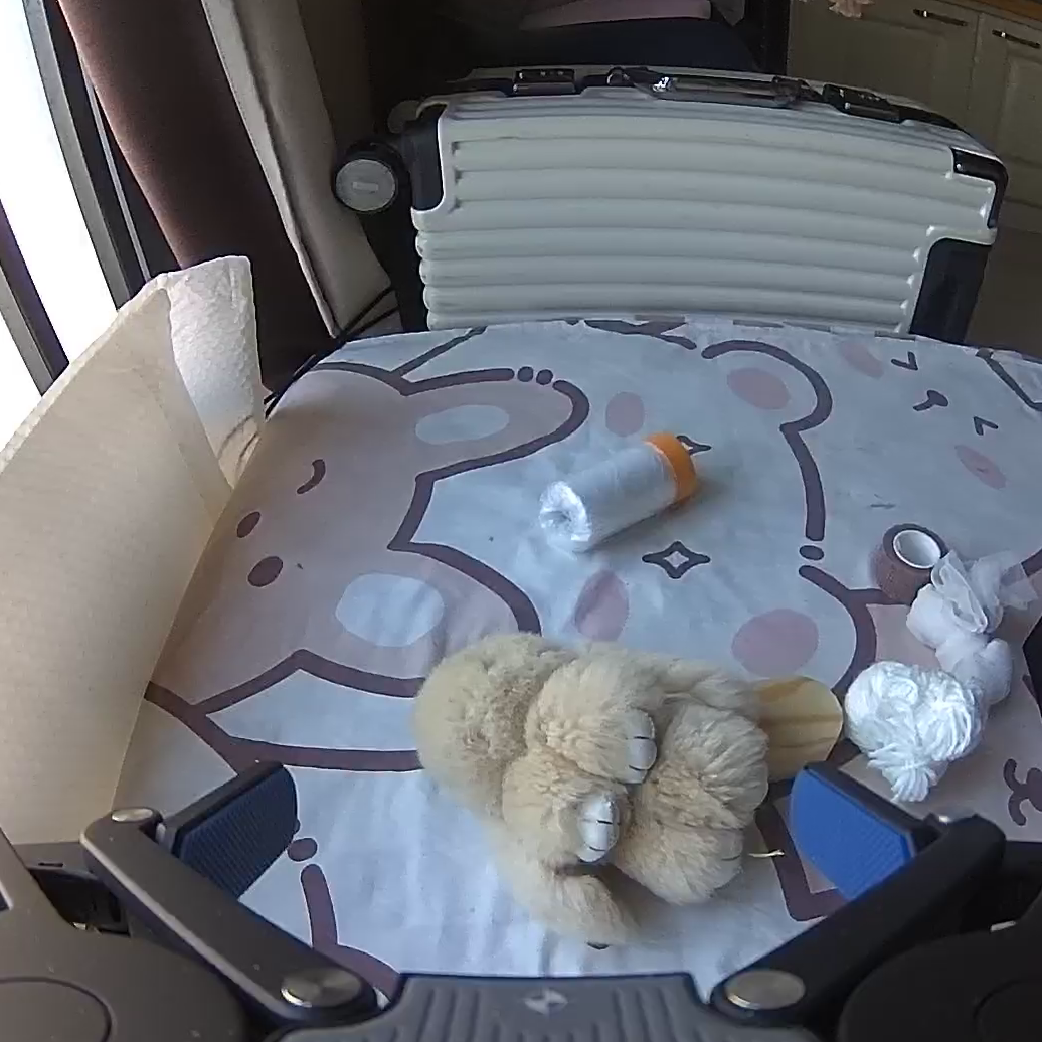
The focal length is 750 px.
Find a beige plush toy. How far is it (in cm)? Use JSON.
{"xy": [597, 756], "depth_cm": 27.2}
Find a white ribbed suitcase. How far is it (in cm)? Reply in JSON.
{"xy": [564, 193], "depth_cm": 50.2}
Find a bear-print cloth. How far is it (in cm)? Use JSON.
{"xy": [380, 538], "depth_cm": 45.1}
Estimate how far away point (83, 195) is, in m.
0.447
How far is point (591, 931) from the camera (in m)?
0.277
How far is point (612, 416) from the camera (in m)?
0.511
